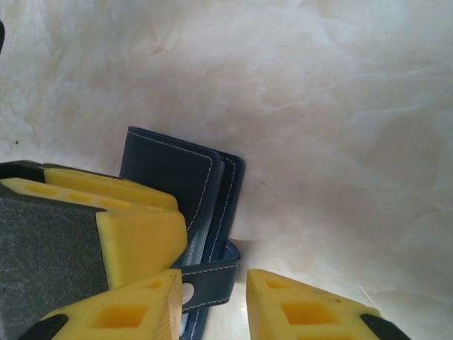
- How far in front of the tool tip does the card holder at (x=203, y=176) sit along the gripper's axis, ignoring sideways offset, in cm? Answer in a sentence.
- The forward offset of the card holder at (x=203, y=176) from the gripper's fingertips along the gripper's pointing direction is 5.5 cm.
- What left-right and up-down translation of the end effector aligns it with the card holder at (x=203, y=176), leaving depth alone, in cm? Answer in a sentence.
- Depth aside, aligning with the card holder at (x=203, y=176) needs a move of 0.5 cm to the left and 1.0 cm up.
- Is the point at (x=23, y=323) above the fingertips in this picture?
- No.
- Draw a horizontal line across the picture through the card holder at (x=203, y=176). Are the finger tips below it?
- Yes.
